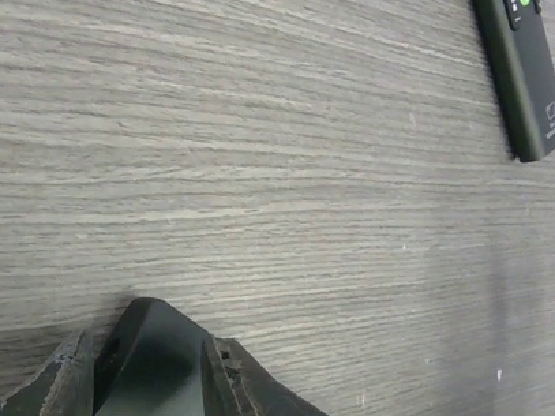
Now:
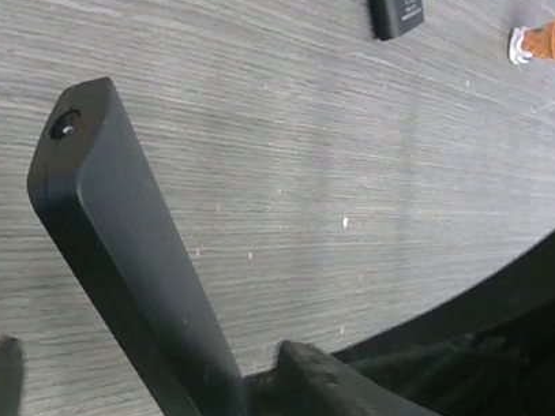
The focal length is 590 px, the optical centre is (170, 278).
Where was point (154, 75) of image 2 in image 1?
[285, 269]
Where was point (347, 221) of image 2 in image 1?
[500, 373]
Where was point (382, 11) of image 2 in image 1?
[521, 130]
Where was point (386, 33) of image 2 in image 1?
[528, 154]
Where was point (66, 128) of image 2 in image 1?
moved
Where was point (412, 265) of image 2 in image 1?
out of view
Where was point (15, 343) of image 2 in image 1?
moved
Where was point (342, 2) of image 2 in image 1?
[476, 129]
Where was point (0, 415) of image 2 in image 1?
on the gripper
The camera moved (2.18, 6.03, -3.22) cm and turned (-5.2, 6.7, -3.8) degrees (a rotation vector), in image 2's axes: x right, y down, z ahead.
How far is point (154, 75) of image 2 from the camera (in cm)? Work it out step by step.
Same point in image 1: (285, 269)
Lens distortion: small
Corrected for the turn = (285, 269) rotated by (5.2, -6.7, 3.8) degrees = (217, 221)
Disparity in y = 221 - 75 = 146 px
Pixels from centre = 221 - 278 = -57 px
Depth = (focal length · move down - pixels from centre · move ahead) / disparity = (590 · 6.03 - (-57) · (-3.22)) / 146 = (3557.7 - 183.54) / 146 = 3374.16 / 146 = 23.1 cm
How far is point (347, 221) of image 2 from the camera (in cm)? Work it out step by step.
Same point in image 1: (500, 373)
Lens distortion: small
Corrected for the turn = (500, 373) rotated by (5.2, -6.7, 3.8) degrees = (407, 333)
Disparity in y = 333 - 221 = 112 px
Pixels from centre = 333 - 278 = 55 px
Depth = (focal length · move down - pixels from centre · move ahead) / disparity = (590 · 6.03 - 55 · (-3.22)) / 112 = (3557.7 - (-177.1)) / 112 = 3734.8 / 112 = 33.3 cm
